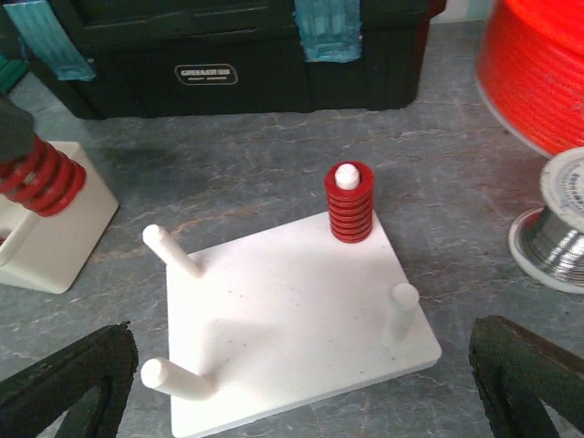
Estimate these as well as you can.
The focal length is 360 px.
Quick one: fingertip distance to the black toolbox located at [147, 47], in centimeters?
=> ~29.0 centimeters
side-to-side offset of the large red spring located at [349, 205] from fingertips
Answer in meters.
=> right: 0.032 meters
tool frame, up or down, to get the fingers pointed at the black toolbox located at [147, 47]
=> up
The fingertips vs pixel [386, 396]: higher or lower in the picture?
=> higher
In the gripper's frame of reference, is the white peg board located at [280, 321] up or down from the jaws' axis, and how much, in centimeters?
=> down: 8.3 centimeters
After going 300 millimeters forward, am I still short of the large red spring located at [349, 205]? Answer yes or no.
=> no
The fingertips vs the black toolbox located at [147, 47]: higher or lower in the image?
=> lower
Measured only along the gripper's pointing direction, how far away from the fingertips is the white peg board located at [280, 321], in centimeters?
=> ~9.6 centimeters
